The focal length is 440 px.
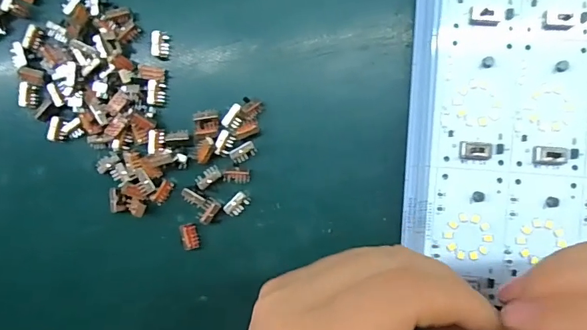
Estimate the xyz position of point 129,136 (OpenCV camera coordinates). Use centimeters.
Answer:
(-8.8, -1.5, 23.8)

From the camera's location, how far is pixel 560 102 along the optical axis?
19.9 centimetres

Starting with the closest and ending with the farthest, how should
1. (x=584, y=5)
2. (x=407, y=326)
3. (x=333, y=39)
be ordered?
(x=407, y=326), (x=584, y=5), (x=333, y=39)

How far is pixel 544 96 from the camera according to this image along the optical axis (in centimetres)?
19.9

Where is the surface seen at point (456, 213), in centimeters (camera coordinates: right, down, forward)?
(7.4, 2.2, 20.1)

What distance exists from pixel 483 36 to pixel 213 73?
134 mm

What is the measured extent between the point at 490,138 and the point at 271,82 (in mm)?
112

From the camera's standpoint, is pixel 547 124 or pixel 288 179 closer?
pixel 547 124

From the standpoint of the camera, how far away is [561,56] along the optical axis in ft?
0.65

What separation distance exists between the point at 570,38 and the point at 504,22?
0.098 ft

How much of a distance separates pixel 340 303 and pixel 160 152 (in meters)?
0.14

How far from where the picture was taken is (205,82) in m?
0.24

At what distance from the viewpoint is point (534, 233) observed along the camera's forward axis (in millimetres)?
199

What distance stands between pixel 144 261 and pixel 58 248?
0.177 ft

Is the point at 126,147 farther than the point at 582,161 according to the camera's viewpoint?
Yes

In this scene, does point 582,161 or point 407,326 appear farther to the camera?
point 582,161

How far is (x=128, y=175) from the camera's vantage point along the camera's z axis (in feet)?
0.78

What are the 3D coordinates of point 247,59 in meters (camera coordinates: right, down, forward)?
(-0.025, -0.057, 0.238)

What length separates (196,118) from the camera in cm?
23.4

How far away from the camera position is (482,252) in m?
0.20

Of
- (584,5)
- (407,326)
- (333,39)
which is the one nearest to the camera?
(407,326)

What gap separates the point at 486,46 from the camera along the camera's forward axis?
20.0 centimetres

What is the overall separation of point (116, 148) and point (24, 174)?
0.192ft
